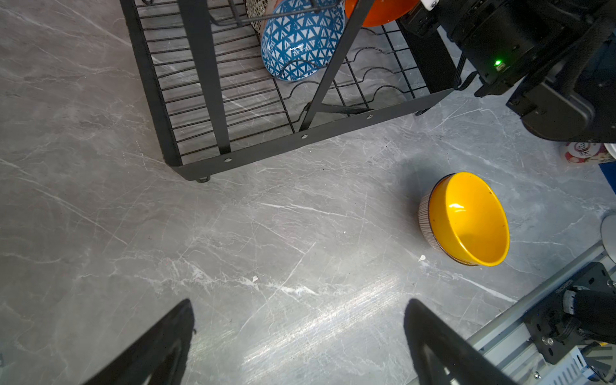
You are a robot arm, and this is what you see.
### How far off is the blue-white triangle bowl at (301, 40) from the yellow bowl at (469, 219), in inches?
about 13.8 in

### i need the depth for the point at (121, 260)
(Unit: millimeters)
about 249 mm

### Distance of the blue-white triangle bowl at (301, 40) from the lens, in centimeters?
about 32.8 cm

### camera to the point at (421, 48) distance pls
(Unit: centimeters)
about 36.8 cm

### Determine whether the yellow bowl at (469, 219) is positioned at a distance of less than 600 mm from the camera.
yes

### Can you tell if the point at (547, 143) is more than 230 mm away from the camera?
yes

